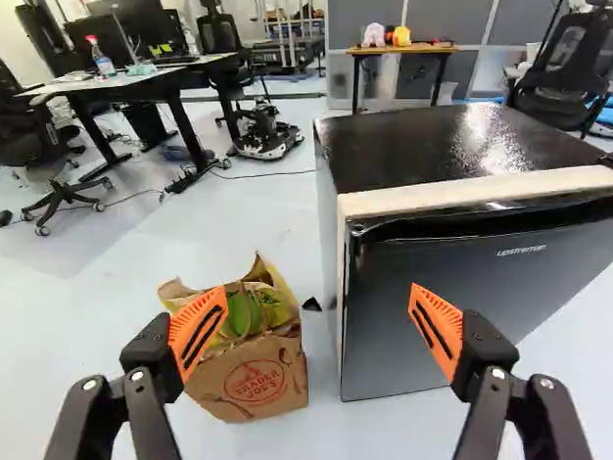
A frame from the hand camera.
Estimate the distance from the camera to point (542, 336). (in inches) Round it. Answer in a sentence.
The depth is 34 in.
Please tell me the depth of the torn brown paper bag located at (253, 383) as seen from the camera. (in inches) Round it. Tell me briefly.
27 in, roughly.
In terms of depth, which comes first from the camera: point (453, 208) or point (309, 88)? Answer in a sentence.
The closer one is point (453, 208).
